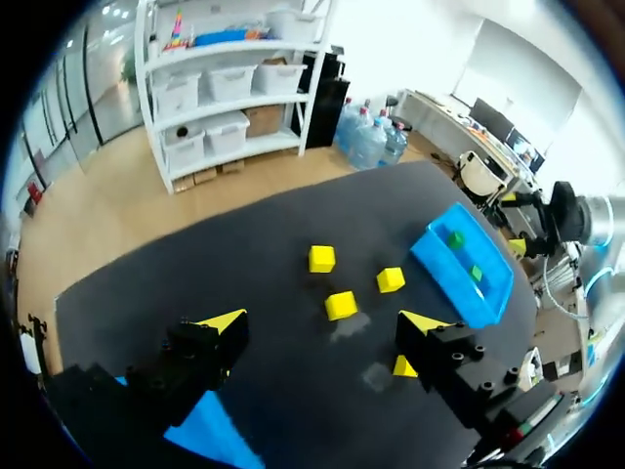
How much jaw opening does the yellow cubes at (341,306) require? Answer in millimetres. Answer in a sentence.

A gripper closing on the yellow cubes at (341,306) needs an opening of about 40 millimetres.

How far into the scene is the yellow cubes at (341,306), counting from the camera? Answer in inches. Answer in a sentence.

In this image, the depth of the yellow cubes at (341,306) is roughly 10.1 inches.

